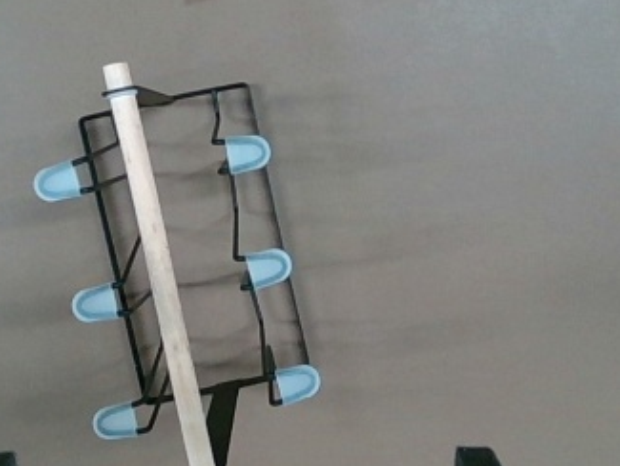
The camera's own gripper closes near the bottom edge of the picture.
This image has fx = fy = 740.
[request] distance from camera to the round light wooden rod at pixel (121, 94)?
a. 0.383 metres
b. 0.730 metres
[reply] a. 0.383 metres
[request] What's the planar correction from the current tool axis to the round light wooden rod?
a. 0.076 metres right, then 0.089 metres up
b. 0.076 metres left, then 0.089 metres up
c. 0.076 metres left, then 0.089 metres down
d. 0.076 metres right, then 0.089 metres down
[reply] b. 0.076 metres left, then 0.089 metres up
